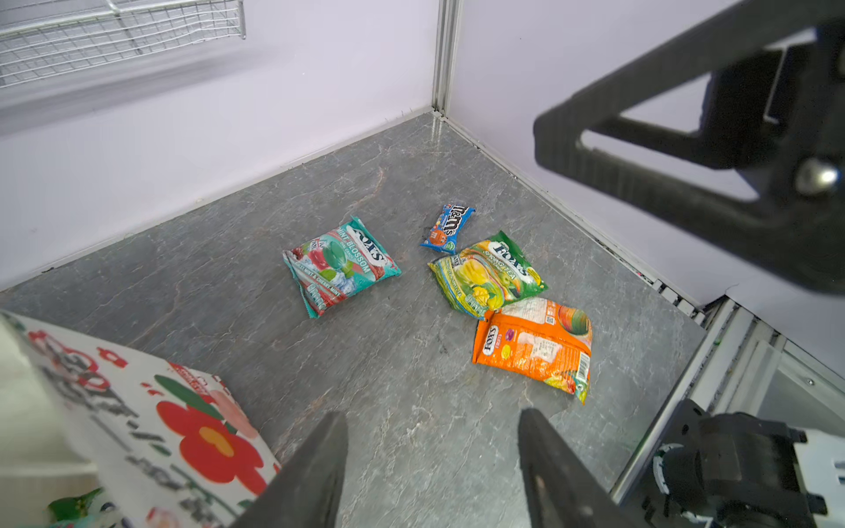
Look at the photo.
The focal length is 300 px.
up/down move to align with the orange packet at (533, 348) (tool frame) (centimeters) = down by 19.1
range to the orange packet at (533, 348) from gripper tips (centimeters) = 34.4
